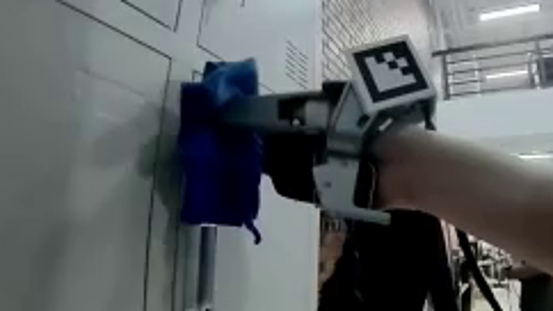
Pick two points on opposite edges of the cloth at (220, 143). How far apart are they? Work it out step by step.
True size ≈ 15.2 cm
Edges: (220, 62), (220, 225)
Size in pixels = 225 − 62 = 163 px
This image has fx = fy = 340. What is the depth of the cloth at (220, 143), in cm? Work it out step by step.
Distance = focal length × true size ÷ size in pixels = 340 × 15.2 ÷ 163 = 31.7 cm
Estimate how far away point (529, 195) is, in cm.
25.4
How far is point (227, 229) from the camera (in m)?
0.369
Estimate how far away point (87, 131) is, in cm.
24.3
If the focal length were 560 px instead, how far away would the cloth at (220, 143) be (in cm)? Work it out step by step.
Distance = focal length × true size ÷ size in pixels = 560 × 15.2 ÷ 163 = 52.2 cm
